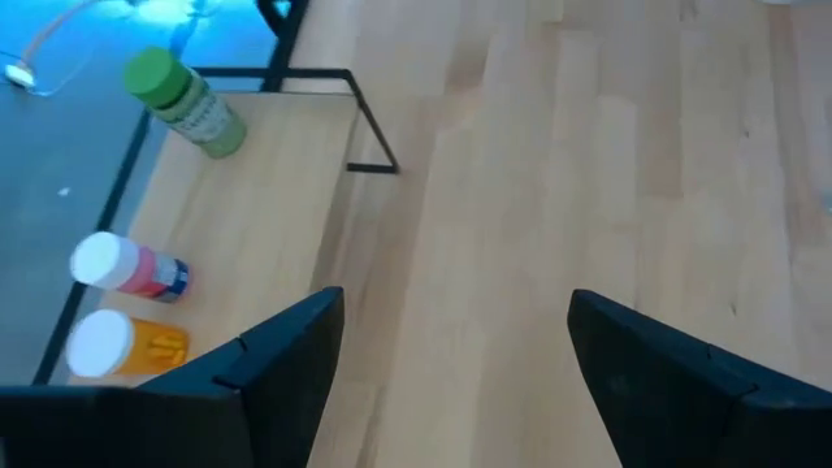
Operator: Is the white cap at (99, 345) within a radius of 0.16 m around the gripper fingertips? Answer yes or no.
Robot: no
